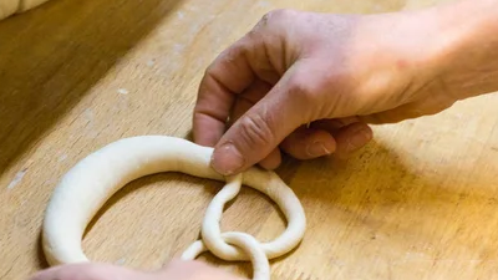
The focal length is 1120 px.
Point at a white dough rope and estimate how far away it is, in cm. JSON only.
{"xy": [155, 161], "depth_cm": 71.6}
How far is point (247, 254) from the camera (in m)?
0.684
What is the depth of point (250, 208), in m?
0.716
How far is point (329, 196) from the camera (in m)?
0.721
